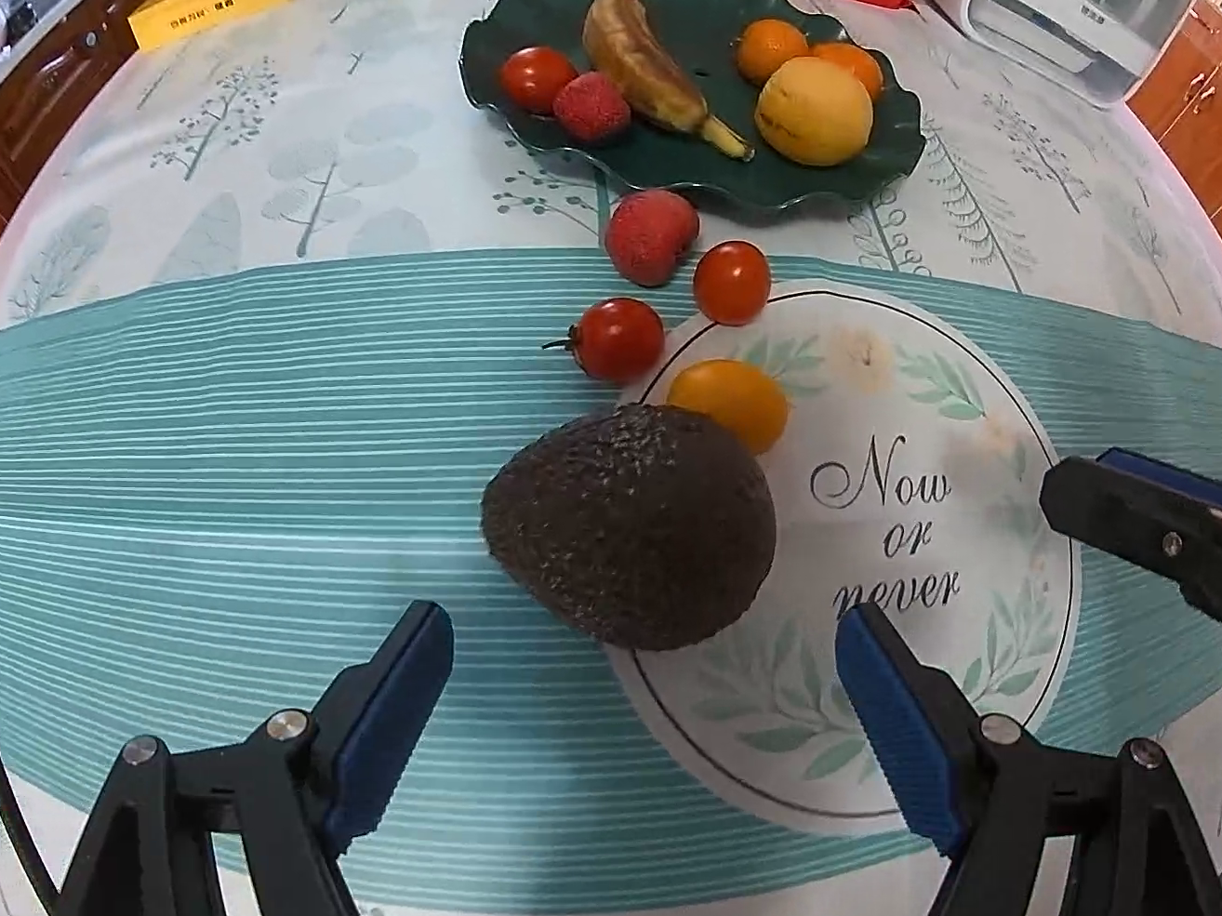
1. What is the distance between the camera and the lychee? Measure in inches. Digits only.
7.1
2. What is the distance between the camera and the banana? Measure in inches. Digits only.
8.0
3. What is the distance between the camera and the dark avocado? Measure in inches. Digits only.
4.7
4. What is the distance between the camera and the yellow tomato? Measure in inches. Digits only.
6.4
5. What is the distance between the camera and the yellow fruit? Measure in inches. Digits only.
7.9
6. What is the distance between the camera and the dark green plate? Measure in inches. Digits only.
10.1
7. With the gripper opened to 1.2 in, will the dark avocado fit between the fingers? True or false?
false
